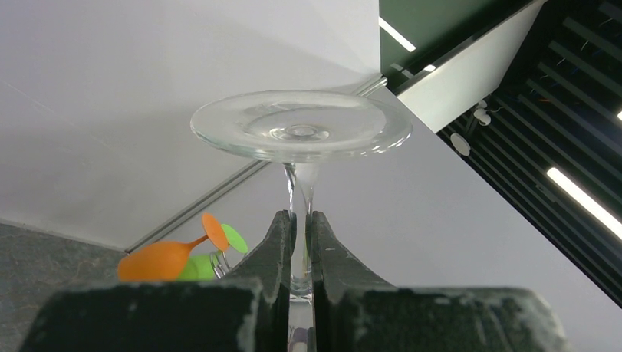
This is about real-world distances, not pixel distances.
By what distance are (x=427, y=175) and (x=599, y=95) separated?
1.484 meters

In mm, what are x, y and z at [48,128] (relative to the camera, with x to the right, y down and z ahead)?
(-465, -84, 581)

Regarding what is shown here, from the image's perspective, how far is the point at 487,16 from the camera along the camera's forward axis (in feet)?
4.881

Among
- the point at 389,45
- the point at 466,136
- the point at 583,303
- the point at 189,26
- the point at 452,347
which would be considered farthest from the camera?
the point at 466,136

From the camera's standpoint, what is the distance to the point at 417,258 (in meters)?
0.841

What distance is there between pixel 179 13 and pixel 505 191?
2736 millimetres

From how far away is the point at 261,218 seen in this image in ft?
3.172

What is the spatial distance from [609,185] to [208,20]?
7.746 ft

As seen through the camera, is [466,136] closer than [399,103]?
No

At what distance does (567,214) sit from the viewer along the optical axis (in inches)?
89.63

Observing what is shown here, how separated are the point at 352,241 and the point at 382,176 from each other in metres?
0.204

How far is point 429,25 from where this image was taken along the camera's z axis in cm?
134.6

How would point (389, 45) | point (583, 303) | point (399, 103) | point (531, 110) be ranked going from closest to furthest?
point (583, 303)
point (399, 103)
point (389, 45)
point (531, 110)

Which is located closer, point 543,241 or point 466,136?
point 543,241

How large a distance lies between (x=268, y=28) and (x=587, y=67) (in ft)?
5.813

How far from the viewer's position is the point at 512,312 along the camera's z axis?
32 mm

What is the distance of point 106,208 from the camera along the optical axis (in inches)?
31.76

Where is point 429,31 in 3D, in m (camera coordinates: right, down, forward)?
(0.492, -0.600, 1.369)

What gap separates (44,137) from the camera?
588 millimetres

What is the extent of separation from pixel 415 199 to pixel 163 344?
92.2 cm

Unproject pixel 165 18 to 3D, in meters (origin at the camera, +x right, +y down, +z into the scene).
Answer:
(-0.247, -0.266, 0.559)

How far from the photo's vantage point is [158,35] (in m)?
0.573

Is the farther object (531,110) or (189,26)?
(531,110)
